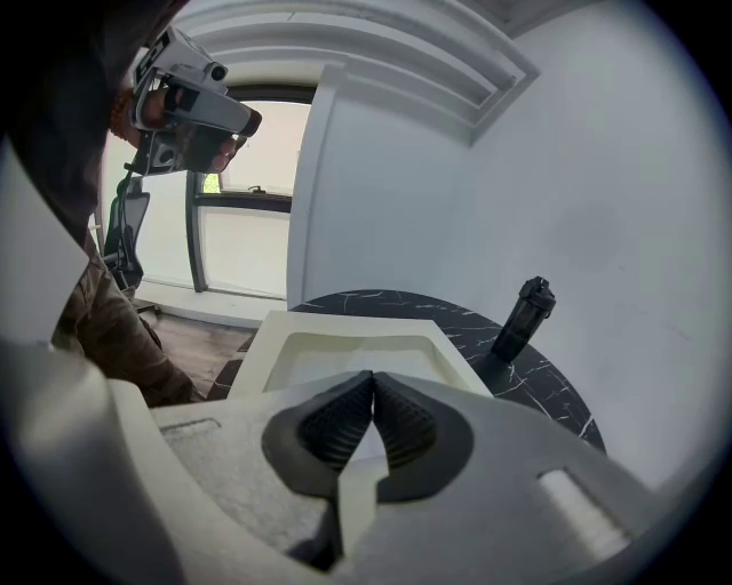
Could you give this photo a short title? Gripper at a Marble-Patterned Table
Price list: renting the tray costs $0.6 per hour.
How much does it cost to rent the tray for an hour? $0.6
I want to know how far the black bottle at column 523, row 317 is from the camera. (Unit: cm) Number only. 32.0
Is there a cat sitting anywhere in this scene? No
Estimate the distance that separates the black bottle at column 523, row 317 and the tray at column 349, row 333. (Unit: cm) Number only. 39.2
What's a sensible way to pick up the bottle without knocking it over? Grip it firmly around its body
